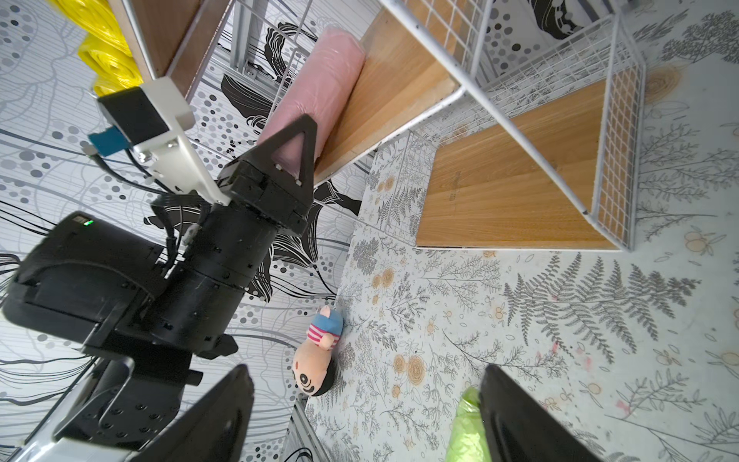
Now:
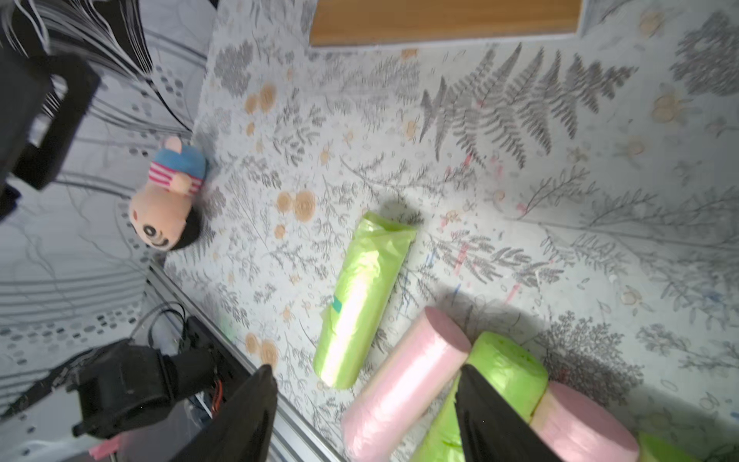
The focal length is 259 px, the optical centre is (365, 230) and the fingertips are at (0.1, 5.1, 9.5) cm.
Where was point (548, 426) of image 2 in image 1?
out of view
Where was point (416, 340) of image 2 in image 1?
out of view
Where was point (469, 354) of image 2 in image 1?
out of view
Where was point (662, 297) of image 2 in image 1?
out of view
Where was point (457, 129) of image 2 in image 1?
[539, 318]
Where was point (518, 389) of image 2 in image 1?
out of view
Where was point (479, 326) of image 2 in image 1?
out of view
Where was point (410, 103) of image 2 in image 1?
[495, 292]
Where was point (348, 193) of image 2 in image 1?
[451, 364]
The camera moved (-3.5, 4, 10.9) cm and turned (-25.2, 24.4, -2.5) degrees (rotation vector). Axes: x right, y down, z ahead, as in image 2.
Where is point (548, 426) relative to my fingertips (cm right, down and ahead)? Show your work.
In image 1: out of view, so can't triangulate
Estimated depth ≈ 16.9 cm
Right of the camera ≈ 11.9 cm
Down from the camera ≈ 11.9 cm
From the fingertips = (right, down, depth) − fingertips = (11.9, 11.9, 16.9) − (0.1, 5.1, 9.5) = (11.8, 6.8, 7.4) cm
Between the fingers? no
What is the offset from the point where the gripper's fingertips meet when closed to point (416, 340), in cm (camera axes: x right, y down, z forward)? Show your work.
In image 1: out of view, so can't triangulate
Estimated depth ≈ 21.2 cm
Right of the camera ≈ 4.1 cm
Down from the camera ≈ 8.4 cm
From the fingertips = (right, down, depth) − fingertips = (4.1, 8.4, 21.2) − (0.1, 5.1, 9.5) = (4.0, 3.3, 11.7) cm
Between the fingers? no
